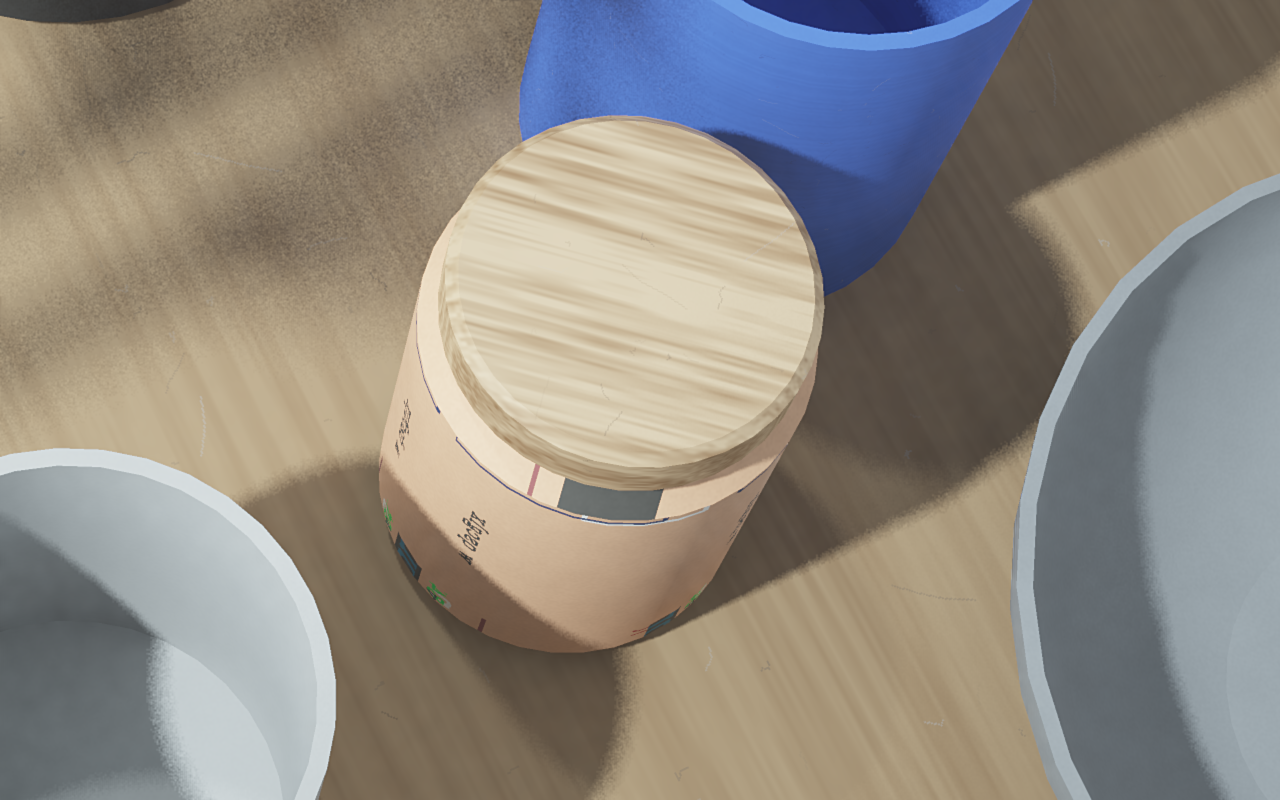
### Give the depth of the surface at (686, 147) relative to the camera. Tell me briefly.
Maybe 564 millimeters.

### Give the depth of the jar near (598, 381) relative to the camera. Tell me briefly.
Maybe 545 millimeters.

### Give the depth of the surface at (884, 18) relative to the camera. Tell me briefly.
Maybe 687 millimeters.

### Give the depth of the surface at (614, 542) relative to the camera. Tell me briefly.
Maybe 569 millimeters.

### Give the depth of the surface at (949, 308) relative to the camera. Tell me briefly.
Maybe 672 millimeters.

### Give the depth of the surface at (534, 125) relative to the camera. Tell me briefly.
Maybe 657 millimeters.

